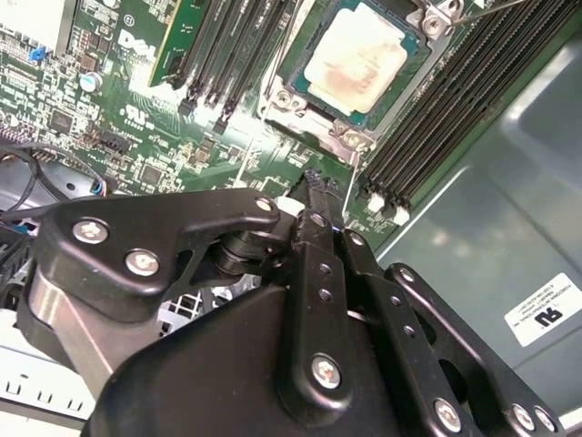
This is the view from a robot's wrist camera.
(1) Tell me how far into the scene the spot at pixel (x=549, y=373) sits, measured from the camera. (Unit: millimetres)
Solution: 127 millimetres
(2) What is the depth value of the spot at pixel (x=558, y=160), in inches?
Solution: 6.5 inches
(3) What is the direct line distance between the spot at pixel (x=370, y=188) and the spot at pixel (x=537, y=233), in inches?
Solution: 3.6 inches
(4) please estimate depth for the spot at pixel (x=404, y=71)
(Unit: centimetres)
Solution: 19.4 centimetres
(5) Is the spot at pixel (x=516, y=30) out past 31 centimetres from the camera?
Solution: No
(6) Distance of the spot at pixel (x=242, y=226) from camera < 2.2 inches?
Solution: No
